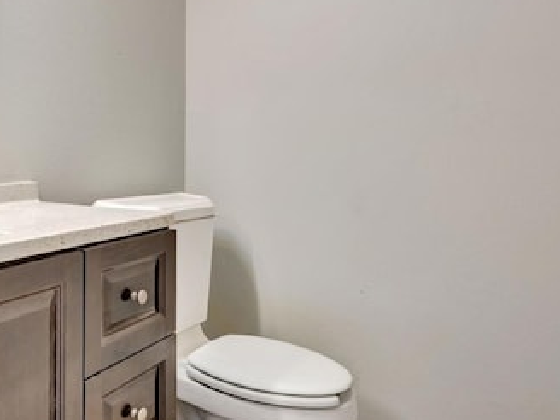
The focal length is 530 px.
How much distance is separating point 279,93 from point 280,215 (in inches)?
18.6

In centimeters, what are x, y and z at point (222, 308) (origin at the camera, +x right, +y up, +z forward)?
(-24, -39, 220)

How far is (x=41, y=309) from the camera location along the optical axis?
0.85 m

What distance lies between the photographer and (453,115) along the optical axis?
1835 millimetres

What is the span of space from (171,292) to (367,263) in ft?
3.06

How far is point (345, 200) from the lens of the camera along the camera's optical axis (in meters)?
1.99

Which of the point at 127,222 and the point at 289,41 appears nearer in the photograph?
the point at 127,222

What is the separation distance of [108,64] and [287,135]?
722 mm

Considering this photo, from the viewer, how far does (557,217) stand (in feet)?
5.81

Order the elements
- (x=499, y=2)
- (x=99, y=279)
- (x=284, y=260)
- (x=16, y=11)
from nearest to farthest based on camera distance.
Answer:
1. (x=99, y=279)
2. (x=16, y=11)
3. (x=499, y=2)
4. (x=284, y=260)

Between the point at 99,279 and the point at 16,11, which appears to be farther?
the point at 16,11

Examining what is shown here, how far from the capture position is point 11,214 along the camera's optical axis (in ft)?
3.73

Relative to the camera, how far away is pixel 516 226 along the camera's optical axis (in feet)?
5.94

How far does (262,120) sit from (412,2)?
0.67 m

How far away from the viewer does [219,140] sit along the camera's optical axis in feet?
7.04

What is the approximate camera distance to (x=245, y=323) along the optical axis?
2.17 m

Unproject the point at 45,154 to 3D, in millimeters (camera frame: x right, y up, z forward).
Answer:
(-705, 164, 1492)

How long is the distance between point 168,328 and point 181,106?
1189 mm

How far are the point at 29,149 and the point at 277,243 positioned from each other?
1007mm

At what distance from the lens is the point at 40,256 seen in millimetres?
850

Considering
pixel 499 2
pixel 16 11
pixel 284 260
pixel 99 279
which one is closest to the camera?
pixel 99 279

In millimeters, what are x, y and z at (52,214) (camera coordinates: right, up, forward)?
(-520, -12, 1149)

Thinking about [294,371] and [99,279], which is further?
[294,371]
